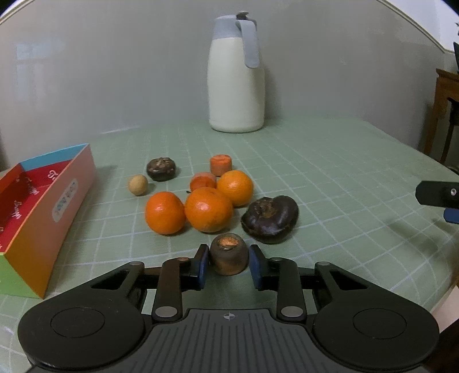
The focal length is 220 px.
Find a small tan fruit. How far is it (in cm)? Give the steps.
Pixel: (138, 185)
Edges: (138, 174), (138, 196)
Size in the image = 196 - 174 = 22 px
Actual size ~ 2.6 cm
Distance = focal length * actual size / size in the image = 220 * 2.6 / 22 = 26.0 cm
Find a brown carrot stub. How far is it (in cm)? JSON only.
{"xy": [229, 254], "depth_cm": 13.9}
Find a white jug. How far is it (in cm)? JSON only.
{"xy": [237, 75], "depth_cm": 37.6}
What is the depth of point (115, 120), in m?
0.487
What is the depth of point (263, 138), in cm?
42.3
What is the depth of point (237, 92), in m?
0.398
